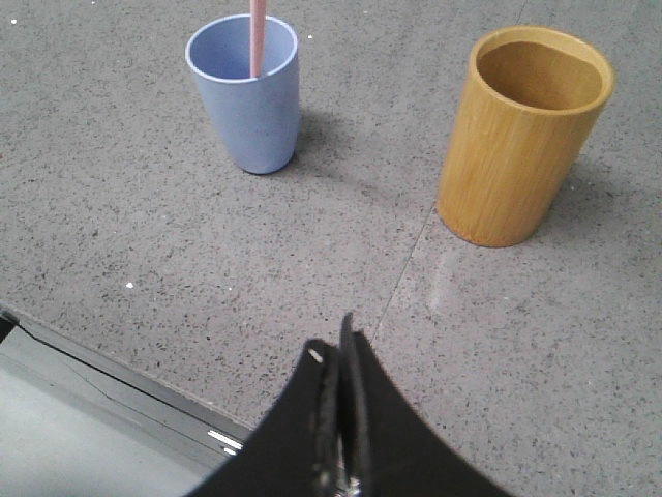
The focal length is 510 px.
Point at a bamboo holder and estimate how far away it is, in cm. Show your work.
Location: (539, 87)
Endpoints: (454, 231), (563, 32)
Size in pixels = √((563 - 454)² + (231 - 32)²) = 227 px
True size ≈ 14.6 cm
Distance = focal length × true size / size in pixels = 510 × 14.6 / 227 = 32.8 cm
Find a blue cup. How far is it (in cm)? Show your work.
Location: (253, 111)
Endpoints: (202, 95), (298, 93)
Size in pixels = √((298 - 202)² + (95 - 93)²) = 96 px
True size ≈ 6.8 cm
Distance = focal length × true size / size in pixels = 510 × 6.8 / 96 = 36.1 cm
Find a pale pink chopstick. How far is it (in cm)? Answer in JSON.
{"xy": [256, 36], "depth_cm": 30.4}
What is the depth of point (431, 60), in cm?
51.2
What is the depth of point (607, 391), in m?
0.32
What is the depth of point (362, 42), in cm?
53.2
